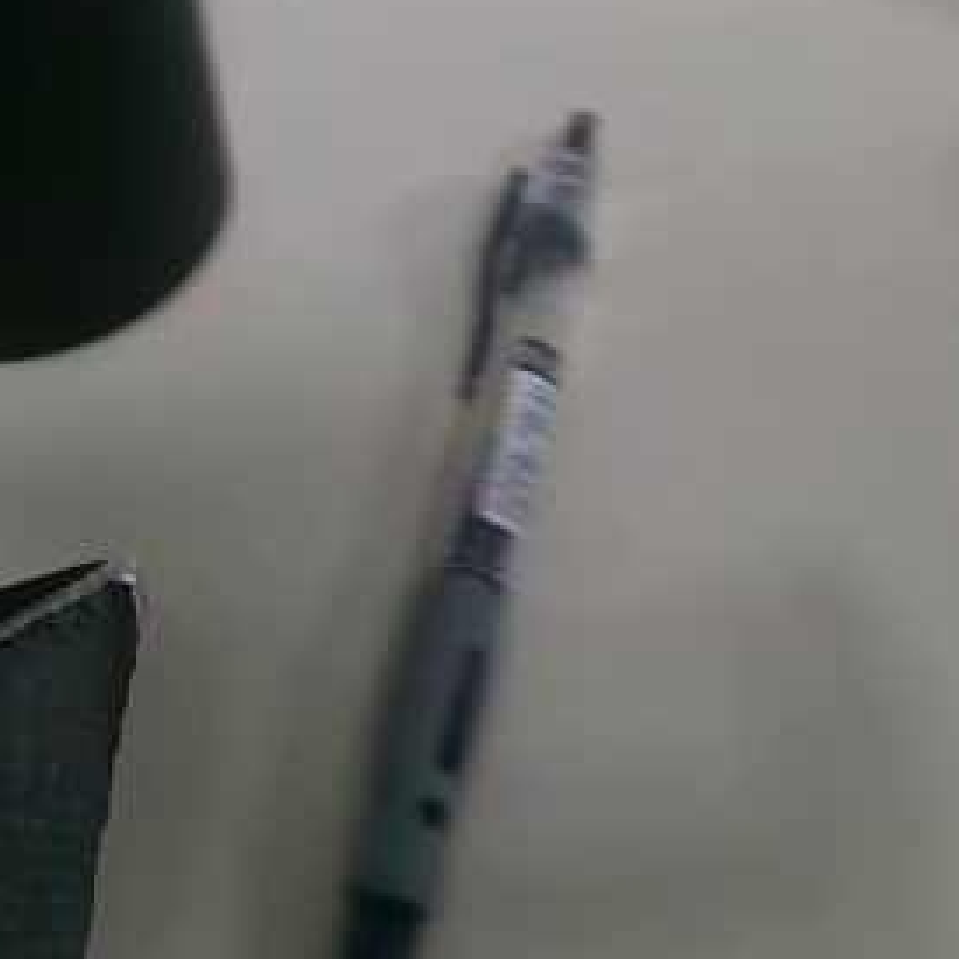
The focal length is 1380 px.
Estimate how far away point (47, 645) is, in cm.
8.5
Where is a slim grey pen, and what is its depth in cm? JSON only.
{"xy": [467, 610], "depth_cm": 15.4}
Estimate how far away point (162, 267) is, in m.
0.192
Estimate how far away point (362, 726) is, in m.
0.153
